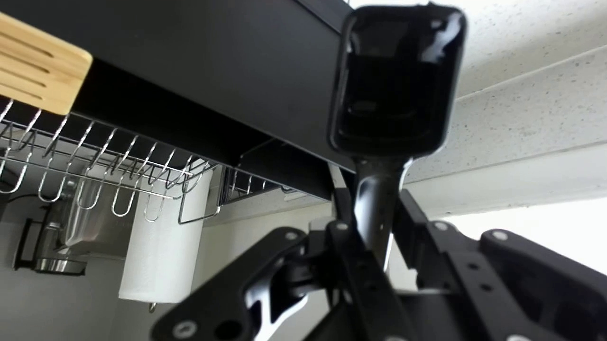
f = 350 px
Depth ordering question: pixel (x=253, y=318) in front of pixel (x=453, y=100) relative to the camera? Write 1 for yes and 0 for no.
1

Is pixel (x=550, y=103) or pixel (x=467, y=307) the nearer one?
Pixel (x=467, y=307)

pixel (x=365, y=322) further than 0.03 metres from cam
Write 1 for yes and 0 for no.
1

